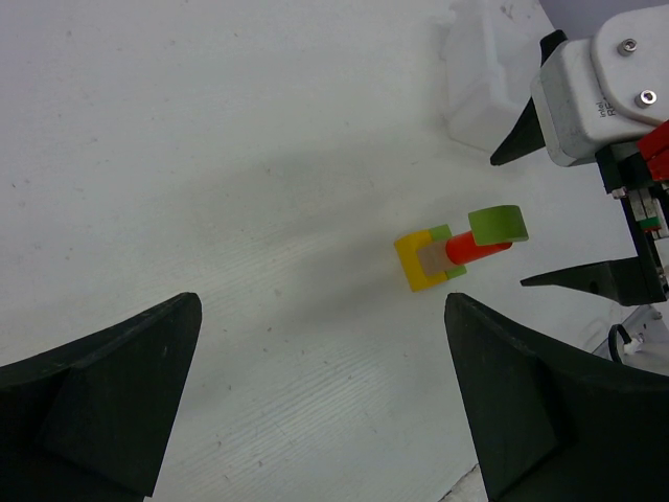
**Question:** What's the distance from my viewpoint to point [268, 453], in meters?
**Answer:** The depth is 0.283 meters.

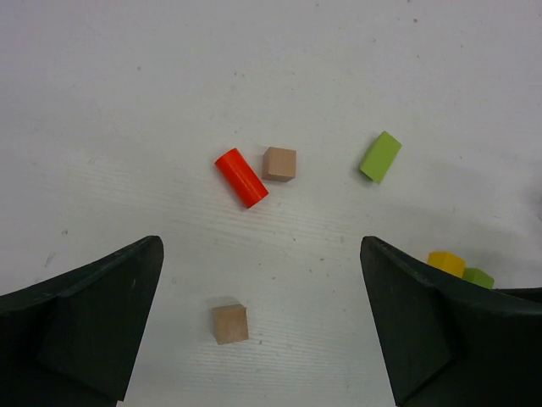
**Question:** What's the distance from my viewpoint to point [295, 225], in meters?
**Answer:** The depth is 0.310 meters.

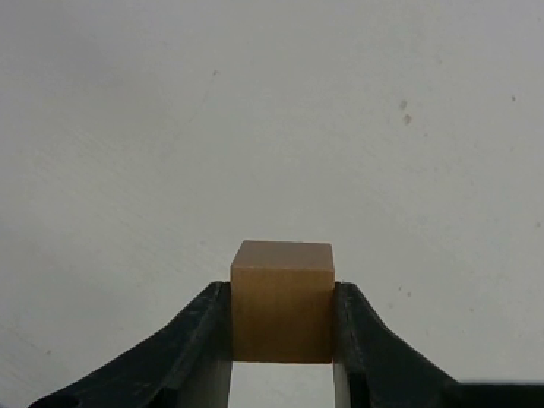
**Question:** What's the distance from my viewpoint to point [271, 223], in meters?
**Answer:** The depth is 0.382 meters.

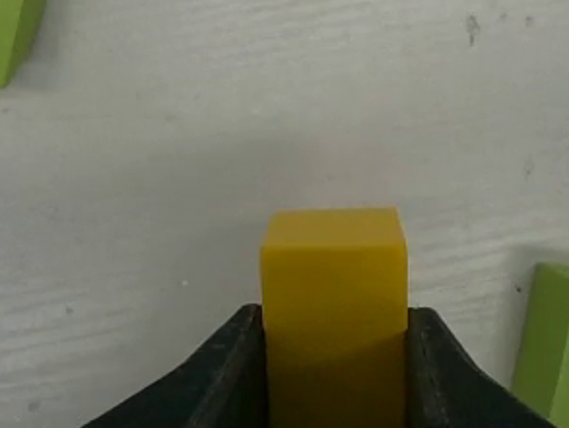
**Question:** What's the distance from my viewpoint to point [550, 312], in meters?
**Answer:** The depth is 0.180 meters.

